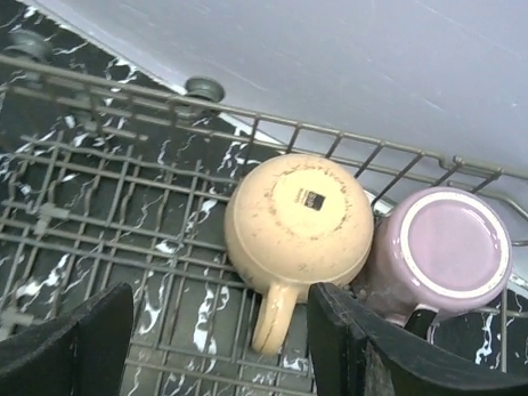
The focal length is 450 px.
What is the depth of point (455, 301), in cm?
27.2
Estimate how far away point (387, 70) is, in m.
0.302
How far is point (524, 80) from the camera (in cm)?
25.8
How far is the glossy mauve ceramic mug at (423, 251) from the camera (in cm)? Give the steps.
True size ≈ 7.7 cm
Edges: (387, 215), (478, 306)
Apparent size = √((478 − 387)² + (306 − 215)²) = 129 px
Depth = focal length × true size / apparent size = 450 × 7.7 / 129 = 26.9 cm
